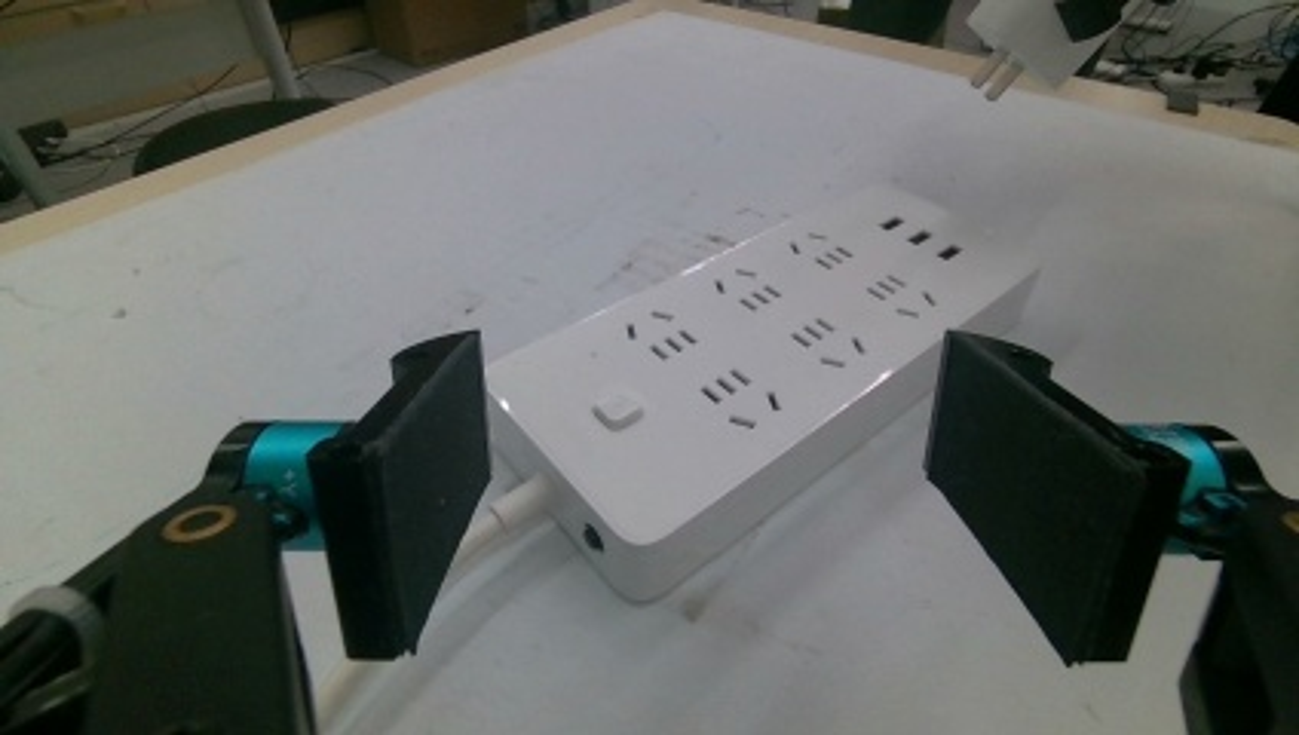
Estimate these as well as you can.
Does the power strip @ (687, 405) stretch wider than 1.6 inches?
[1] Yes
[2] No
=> [1]
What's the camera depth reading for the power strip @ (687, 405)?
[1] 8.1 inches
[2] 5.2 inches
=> [1]
